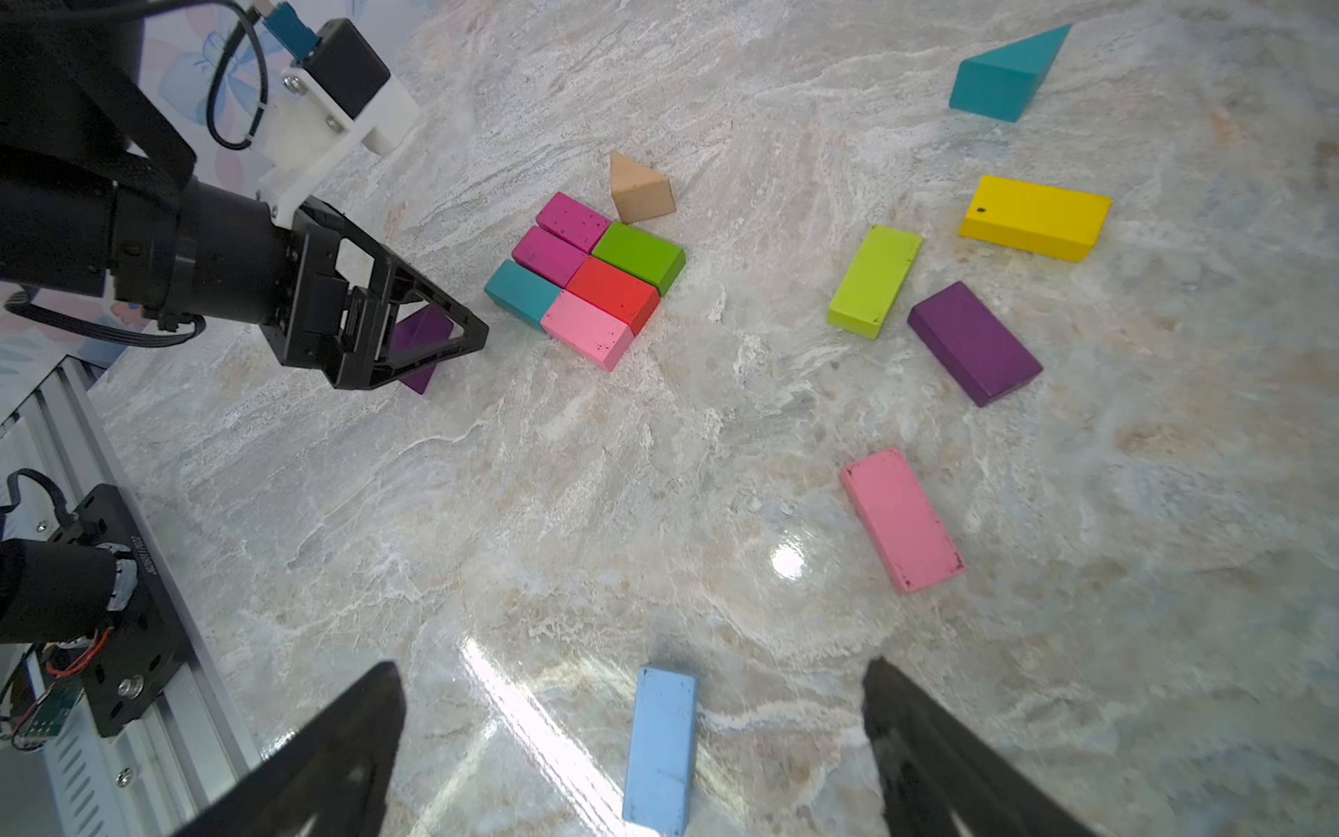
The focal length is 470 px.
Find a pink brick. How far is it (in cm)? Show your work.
Position in the image: (923, 559)
Edges: (871, 537), (931, 506)
Size in the image = √((931 - 871)² + (537 - 506)²) = 68 px
Real size ≈ 3.1 cm
Depth = focal length · real size / size in the image = 470 · 3.1 / 68 = 21.4 cm
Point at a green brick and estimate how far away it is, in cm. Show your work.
Position in the image: (858, 312)
Edges: (849, 330), (897, 230)
Size in the image = √((897 - 849)² + (330 - 230)²) = 111 px
Real size ≈ 6.4 cm
Depth = focal length · real size / size in the image = 470 · 6.4 / 111 = 27.1 cm
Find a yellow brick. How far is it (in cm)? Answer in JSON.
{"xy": [1039, 219], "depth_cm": 25.6}
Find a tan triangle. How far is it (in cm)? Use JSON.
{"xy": [630, 176], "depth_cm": 32.7}
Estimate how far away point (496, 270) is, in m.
0.351
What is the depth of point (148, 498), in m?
0.389
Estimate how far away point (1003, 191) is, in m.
0.267
